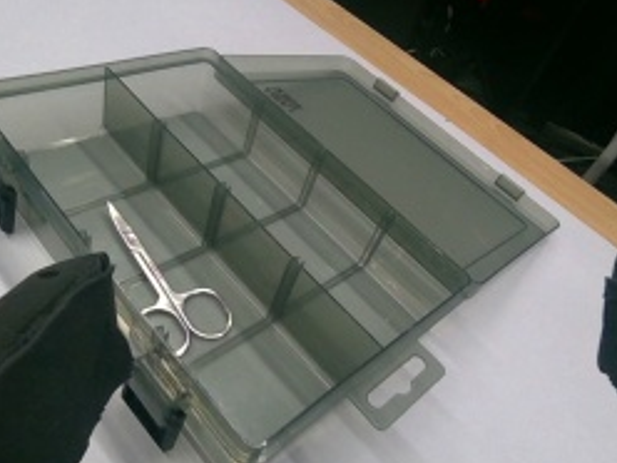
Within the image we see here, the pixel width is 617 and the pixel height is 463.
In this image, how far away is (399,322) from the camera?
0.860 ft

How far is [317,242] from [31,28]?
0.234 meters

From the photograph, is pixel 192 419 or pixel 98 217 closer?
pixel 192 419

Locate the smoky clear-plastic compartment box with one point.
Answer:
(434, 222)

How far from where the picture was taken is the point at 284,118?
0.948ft

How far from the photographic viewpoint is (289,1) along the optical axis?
0.535 m

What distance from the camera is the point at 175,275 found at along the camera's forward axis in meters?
0.244

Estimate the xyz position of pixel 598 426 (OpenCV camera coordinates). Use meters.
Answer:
(0.140, 0.094, 0.257)

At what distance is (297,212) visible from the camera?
0.969 ft

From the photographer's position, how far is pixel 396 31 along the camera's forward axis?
5.479 feet

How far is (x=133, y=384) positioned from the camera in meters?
0.179

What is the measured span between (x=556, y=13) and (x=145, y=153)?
1.737m

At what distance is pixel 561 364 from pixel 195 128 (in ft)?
0.790

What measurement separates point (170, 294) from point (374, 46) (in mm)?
370

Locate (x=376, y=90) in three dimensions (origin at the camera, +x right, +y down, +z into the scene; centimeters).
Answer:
(5.1, -10.5, 40.6)

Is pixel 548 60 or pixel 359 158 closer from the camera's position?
pixel 359 158

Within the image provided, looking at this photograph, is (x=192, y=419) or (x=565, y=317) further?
(x=565, y=317)

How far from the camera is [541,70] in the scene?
5.110 ft
